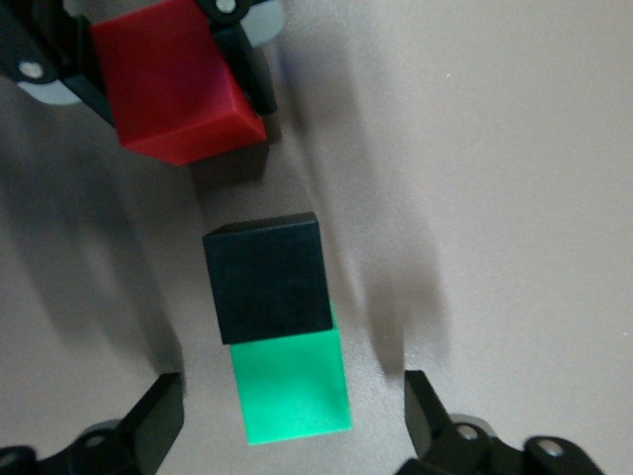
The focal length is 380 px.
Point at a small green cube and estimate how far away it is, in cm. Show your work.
Pixel: (294, 391)
Edge pixels: (240, 396), (344, 377)
Size in pixels = sqrt((344 - 240)^2 + (396 - 377)^2) = 106 px
True size: about 3.3 cm
Distance = focal length * true size / size in pixels = 380 * 3.3 / 106 = 11.8 cm
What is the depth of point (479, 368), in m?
0.157
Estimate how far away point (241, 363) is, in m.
0.115
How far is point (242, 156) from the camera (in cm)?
14.3
